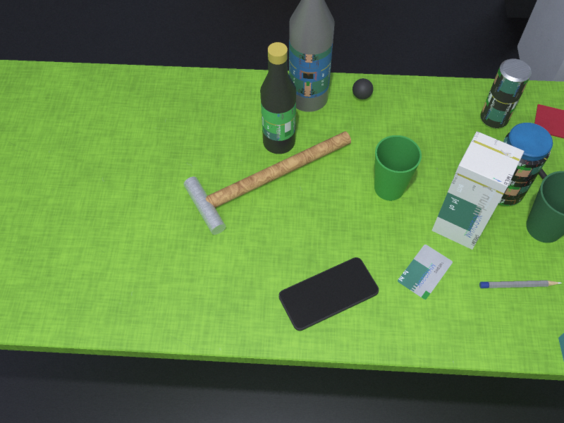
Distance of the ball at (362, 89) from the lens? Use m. 1.173 m, roughly.
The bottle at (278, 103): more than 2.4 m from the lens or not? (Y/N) N.
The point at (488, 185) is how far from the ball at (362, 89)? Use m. About 0.370 m.
